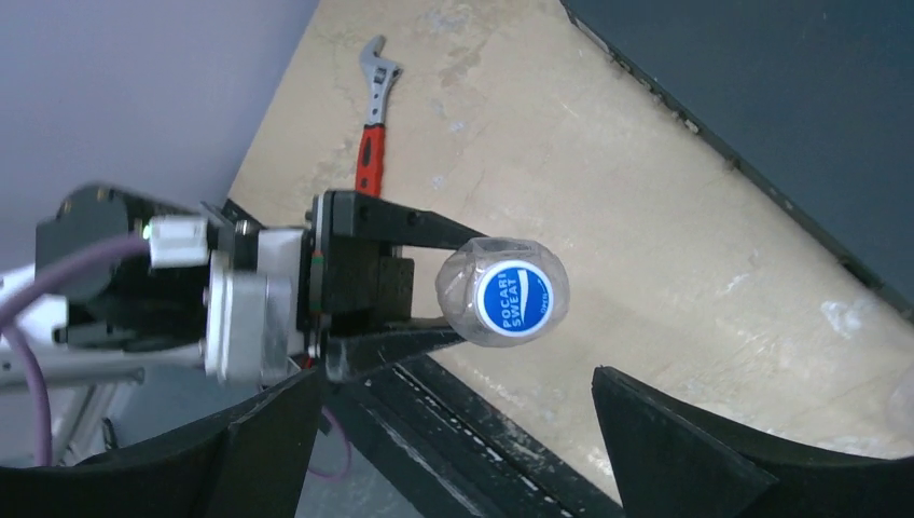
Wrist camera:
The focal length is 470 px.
Operator: Compute the lateral displacement of the blue bottle cap from the center of the fingertips. Tell me briefly.
Robot: Close to 2.2 cm right.
Operator: what is distance of the blue bottle cap to the camera
Answer in a sentence.
Robot: It's roughly 18.0 cm from the lens.
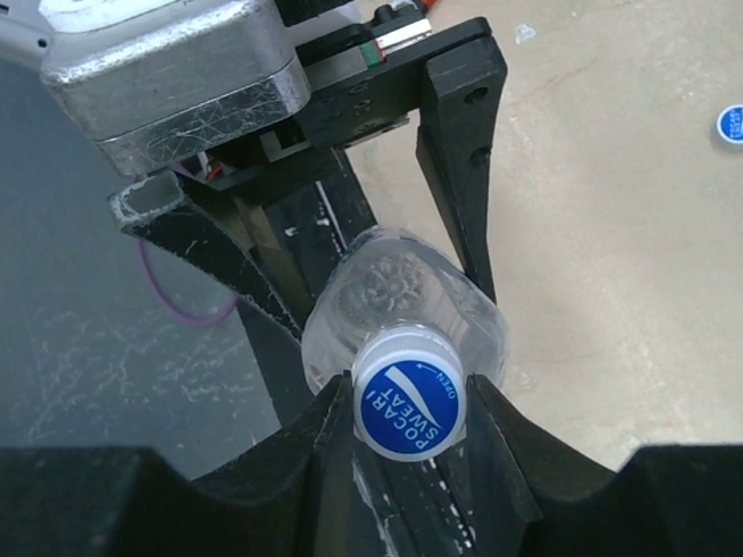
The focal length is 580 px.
Operator: Compute the lateral displacement of the blue cap at (739, 119) from the center of the fingertips. Tell me briefly.
Robot: Close to 23.4 cm right.
Operator: what is distance of the blue cap at (739, 119) to the camera
Answer in a sentence.
Robot: It's roughly 40.7 cm from the lens.
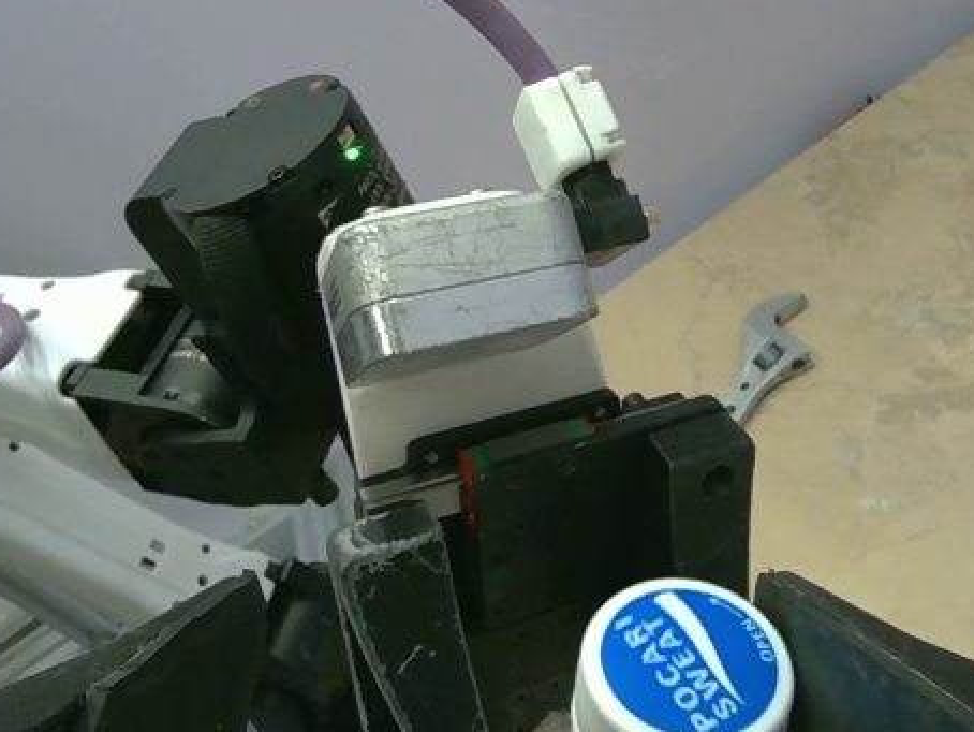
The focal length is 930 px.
Operator: Compute the lateral displacement of the cap from the center of the fingertips. Tell me briefly.
Robot: Close to 2.3 cm right.
Operator: what is distance of the cap to the camera
Answer in a sentence.
Robot: It's roughly 11.9 cm from the lens.
